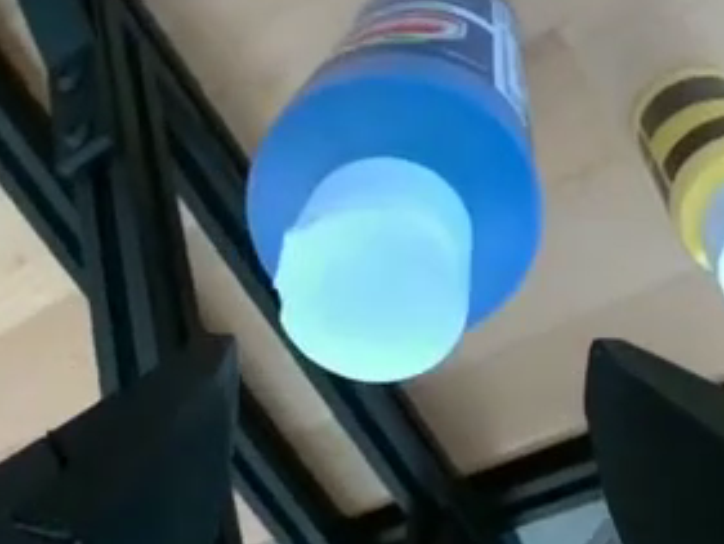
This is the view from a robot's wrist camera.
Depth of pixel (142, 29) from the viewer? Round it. Approximately 10in
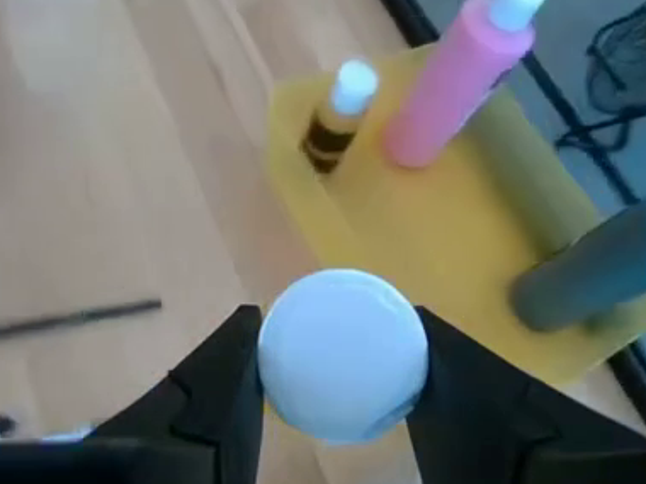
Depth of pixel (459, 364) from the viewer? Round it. Approximately 3in
